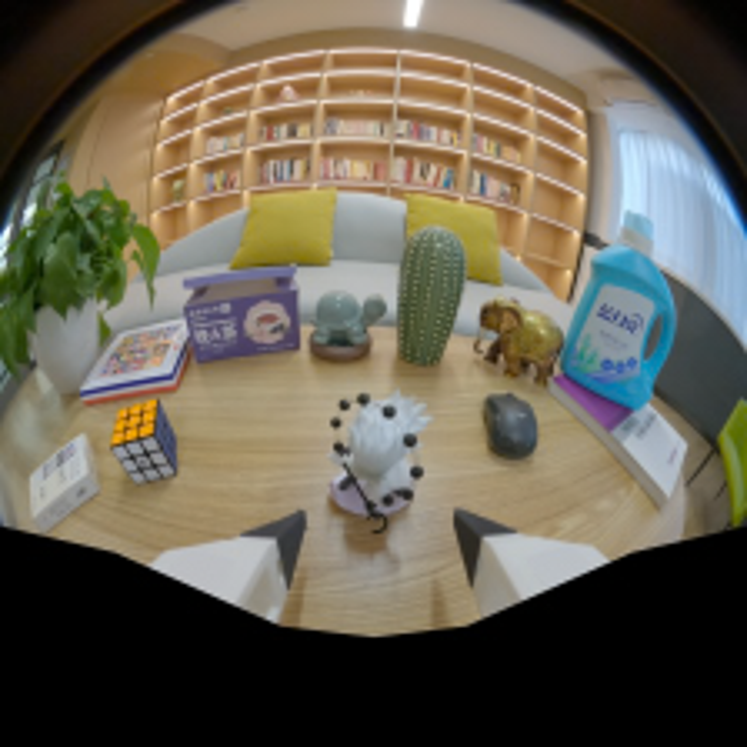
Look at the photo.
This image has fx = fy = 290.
**Question:** If columns are counted from the image's left edge, is the green cactus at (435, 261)'s column number minus the blue detergent bottle at (615, 315)'s positive or negative?
**Answer:** Negative

**Question:** Turning the image 90 degrees clockwise, in which half would the book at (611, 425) land, bottom or top?
**Answer:** Bottom

**Question:** Dragging the book to the left in the image: away from the centre or toward the centre?
**Answer:** Toward the centre

**Question:** Suppose a light puff of air blows the blue detergent bottle at (615, 315) slightly toward the camera's right. Do the blue detergent bottle at (615, 315) and the green cactus end up further apart or closer together?
**Answer:** Further apart

